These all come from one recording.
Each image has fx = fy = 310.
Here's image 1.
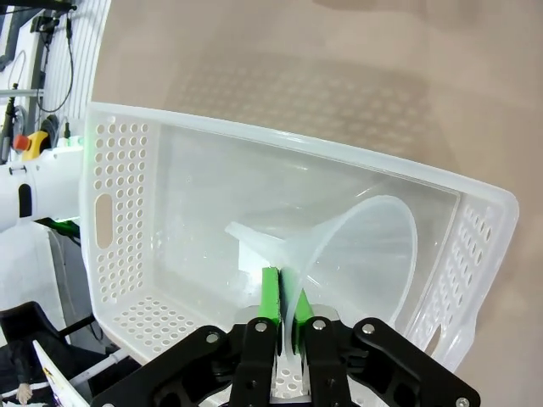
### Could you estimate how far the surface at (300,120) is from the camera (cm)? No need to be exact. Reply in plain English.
21 cm, roughly.

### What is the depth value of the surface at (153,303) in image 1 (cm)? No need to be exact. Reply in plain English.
I'd say 31 cm.

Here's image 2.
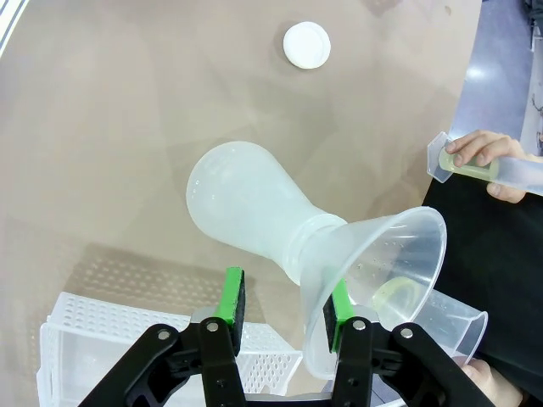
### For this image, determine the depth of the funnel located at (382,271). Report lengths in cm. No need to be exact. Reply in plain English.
Its depth is about 17 cm.

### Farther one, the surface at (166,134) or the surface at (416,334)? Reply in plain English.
The surface at (166,134), by depth.

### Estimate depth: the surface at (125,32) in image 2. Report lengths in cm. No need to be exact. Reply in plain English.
Looks like 23 cm.

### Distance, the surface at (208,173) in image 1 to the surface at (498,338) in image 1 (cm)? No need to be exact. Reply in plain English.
It's about 28 cm.

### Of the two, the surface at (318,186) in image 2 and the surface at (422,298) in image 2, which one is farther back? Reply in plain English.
The surface at (318,186) in image 2 is more distant.

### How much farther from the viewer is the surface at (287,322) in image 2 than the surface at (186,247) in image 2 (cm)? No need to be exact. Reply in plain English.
Something like 10 cm.

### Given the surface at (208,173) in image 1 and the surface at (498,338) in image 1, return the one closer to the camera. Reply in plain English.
The surface at (498,338) in image 1 is the nearer one.

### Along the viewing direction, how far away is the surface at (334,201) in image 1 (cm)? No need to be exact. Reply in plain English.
Roughly 21 cm from the viewpoint.

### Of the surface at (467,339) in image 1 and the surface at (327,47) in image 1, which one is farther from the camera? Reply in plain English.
The surface at (327,47) in image 1 is farther.

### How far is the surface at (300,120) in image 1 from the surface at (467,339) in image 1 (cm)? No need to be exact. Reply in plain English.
Somewhere around 17 cm.

